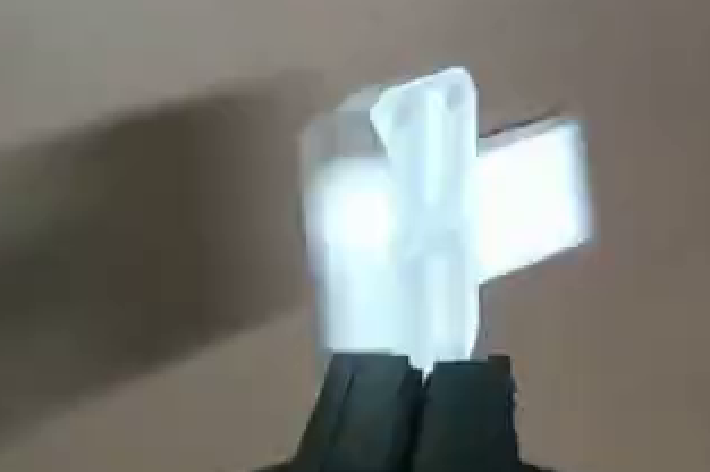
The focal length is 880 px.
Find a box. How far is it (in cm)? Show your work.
Pixel: (534, 198)
Edges: (534, 123), (534, 264)
Span in the image = 264 - 123 = 141 px
Actual span ≈ 7.5 cm
Distance = focal length × actual span / span in the image = 880 × 7.5 / 141 = 46.8 cm
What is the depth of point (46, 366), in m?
0.37
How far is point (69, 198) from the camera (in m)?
0.36
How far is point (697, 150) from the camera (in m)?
0.56
